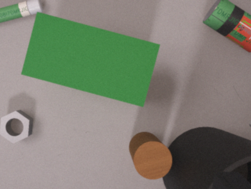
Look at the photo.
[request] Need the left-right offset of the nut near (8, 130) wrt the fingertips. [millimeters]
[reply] It's 85mm to the left.
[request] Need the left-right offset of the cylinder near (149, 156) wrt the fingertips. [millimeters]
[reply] It's 38mm to the right.
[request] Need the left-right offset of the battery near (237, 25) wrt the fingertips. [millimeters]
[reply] It's 115mm to the right.
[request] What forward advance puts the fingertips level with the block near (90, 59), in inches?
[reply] 3.2in or so.
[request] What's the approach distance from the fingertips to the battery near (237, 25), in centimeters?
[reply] Roughly 13.0cm ahead of the tips.
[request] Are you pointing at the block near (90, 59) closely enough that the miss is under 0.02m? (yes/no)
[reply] No
